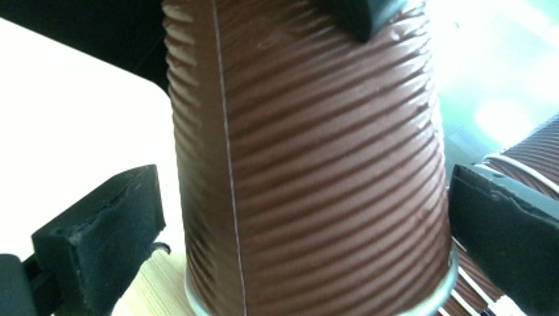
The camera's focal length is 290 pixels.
- Depth reading at the point at (x=37, y=46)?
(A) 8.4 centimetres
(B) 35.1 centimetres
(C) 17.1 centimetres
- B
- Would you say the cup wall at (x=310, y=171) is behind the point at (x=174, y=253), depth-wise, from the camera's view?
(A) Yes
(B) No
- B
- how far away is the point at (x=223, y=302) from the camera in this shot
(A) 7.8 centimetres
(B) 14.0 centimetres
(C) 2.4 centimetres
(D) 4.4 centimetres
- A
- Estimate depth: the point at (x=144, y=108).
(A) 86.7 centimetres
(B) 24.0 centimetres
(C) 45.6 centimetres
(D) 164.7 centimetres
- C
